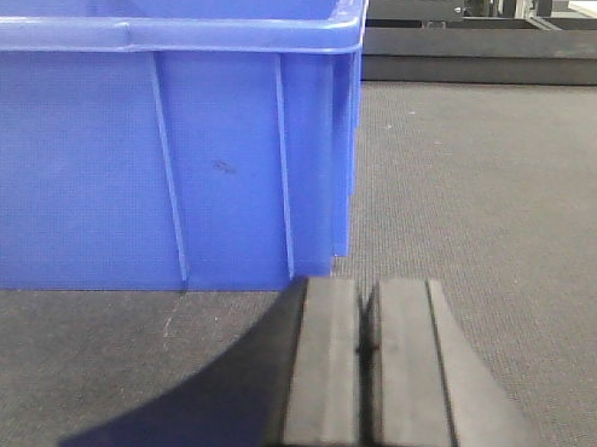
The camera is 21.7 cm above the table.
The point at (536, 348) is 0.0 cm above the table.
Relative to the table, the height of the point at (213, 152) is 9.9 cm.
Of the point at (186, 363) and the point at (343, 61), the point at (186, 363) is lower.
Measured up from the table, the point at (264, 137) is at 10.9 cm.
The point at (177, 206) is 6.5 cm above the table.
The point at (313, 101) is 13.1 cm above the table.
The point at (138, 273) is 1.6 cm above the table.
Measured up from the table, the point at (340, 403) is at 15.9 cm.
